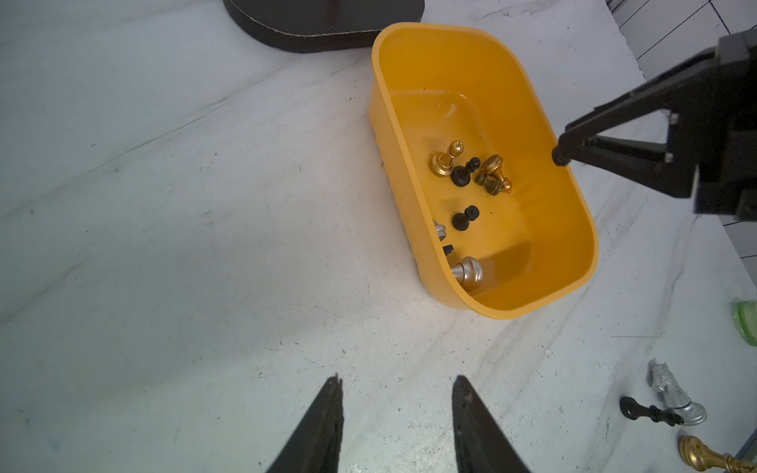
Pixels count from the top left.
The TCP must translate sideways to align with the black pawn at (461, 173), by 7 cm to the right.
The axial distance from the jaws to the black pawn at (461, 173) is 20 cm.
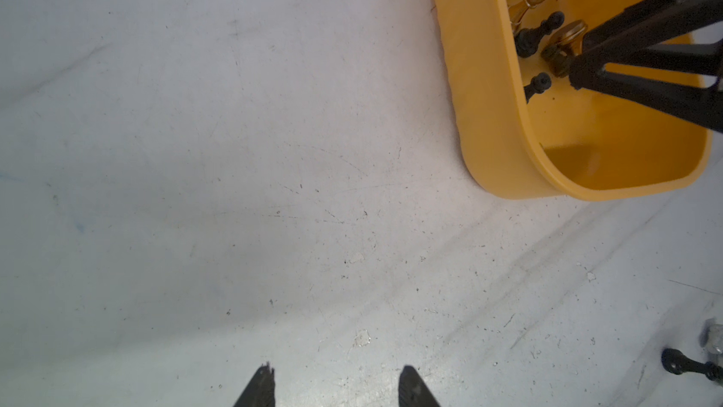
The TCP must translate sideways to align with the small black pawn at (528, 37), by 16 cm to the right.
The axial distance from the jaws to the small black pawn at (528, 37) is 19 cm.
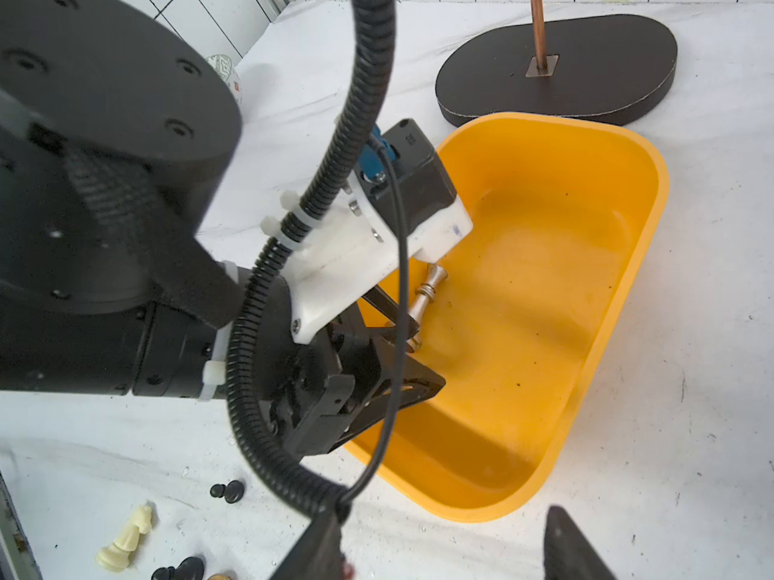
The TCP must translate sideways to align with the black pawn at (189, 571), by 18 cm to the left.
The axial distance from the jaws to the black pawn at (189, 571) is 12 cm.
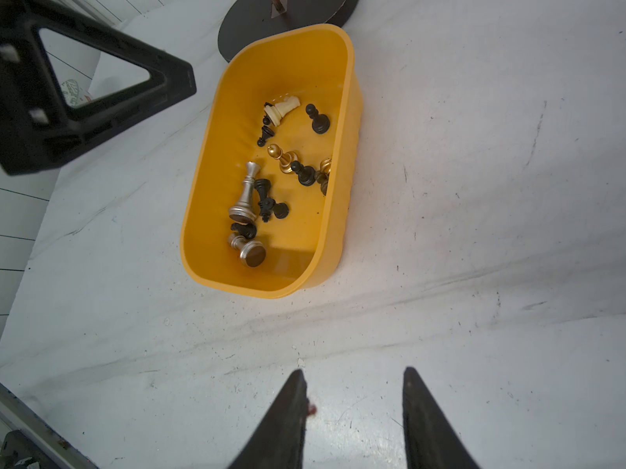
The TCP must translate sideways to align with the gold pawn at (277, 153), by 9 cm to the left.
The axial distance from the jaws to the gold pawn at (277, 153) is 24 cm.
